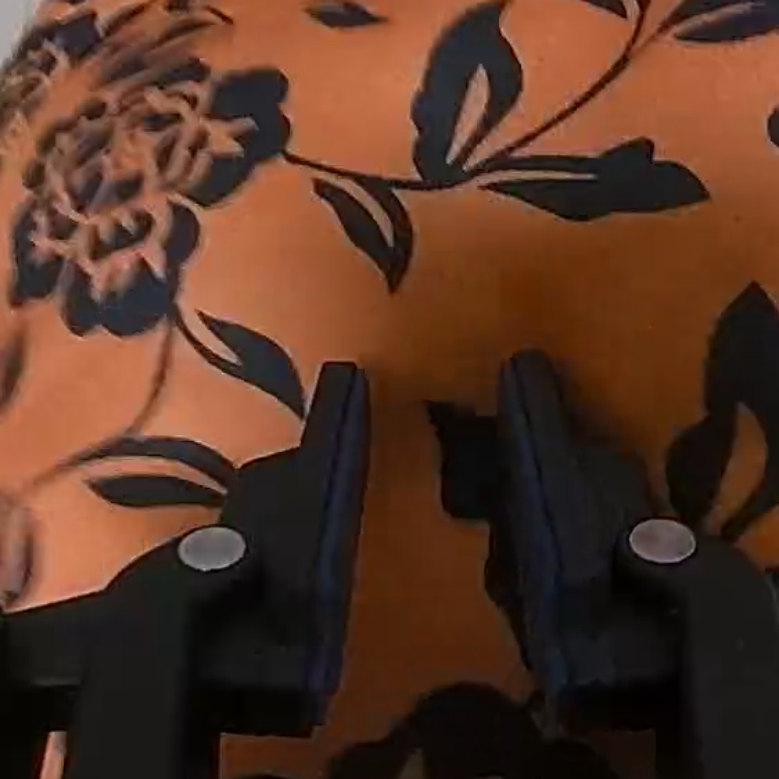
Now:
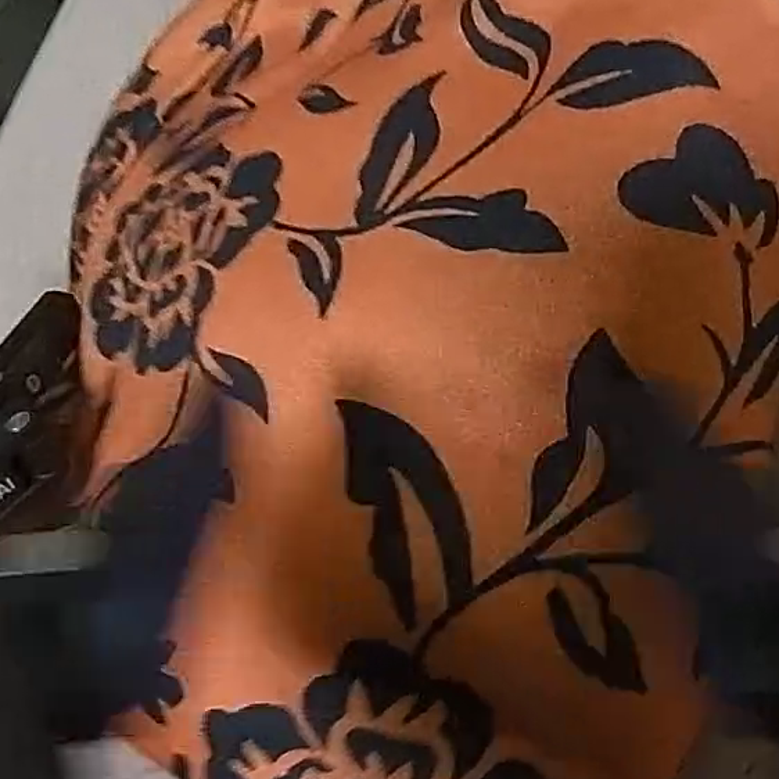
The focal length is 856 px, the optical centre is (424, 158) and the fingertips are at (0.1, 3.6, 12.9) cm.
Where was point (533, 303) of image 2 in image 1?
[667, 262]
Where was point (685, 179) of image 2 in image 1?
out of view
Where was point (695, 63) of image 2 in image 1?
out of view
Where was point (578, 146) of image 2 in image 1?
[711, 83]
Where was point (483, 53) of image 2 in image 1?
out of view
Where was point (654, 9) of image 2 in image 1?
out of view
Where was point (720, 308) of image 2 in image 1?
out of view
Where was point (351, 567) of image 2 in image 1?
[451, 592]
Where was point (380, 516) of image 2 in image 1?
[493, 531]
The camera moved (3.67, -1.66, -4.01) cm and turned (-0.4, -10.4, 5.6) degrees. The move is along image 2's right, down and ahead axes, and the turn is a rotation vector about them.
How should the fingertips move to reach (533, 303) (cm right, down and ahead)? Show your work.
Match in image 1: (667, 262)
Lens distortion: small
Without the rotation = (667, 262) rotated by (0.4, 10.4, -5.6) degrees = (855, 229)
Parallax in x = 855 - 533 = 322 px
Pixels from centre = 855 - 424 = 431 px
Depth = (focal length * move right - pixels from centre * move ahead) / parallax = (856 * 3.67 - 431 * (-4.01)) / 322 = (3141.52 - (-1728.31)) / 322 = 4869.83 / 322 = 15.1 cm
Right of the camera = (x - centre x) * depth / focal length = (533 - 424) * 15.1 / 856 = 1.9 cm
Down from the camera = (y - centre y) * depth / focal length = (303 - 158) * 15.1 / 856 = 2.6 cm
Offset = (right, down, depth) - fingertips = (1.9, 2.6, 15.1) - (0.1, 3.6, 12.9) = (1.8, -1.0, 2.2) cm
Between the fingers? no
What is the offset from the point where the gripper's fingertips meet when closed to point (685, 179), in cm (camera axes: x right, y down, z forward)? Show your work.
Match in image 1: out of view, so can't triangulate
Estimated depth: about 14.1 cm
Right of the camera = (x - centre x) * depth / focal length = (685 - 424) * 14.1 / 856 = 4.3 cm
Down from the camera = (y - centre y) * depth / focal length = (179 - 158) * 14.1 / 856 = 0.3 cm
Offset = (right, down, depth) - fingertips = (4.3, 0.3, 14.1) - (0.1, 3.6, 12.9) = (4.2, -3.3, 1.2) cm
Between the fingers? no
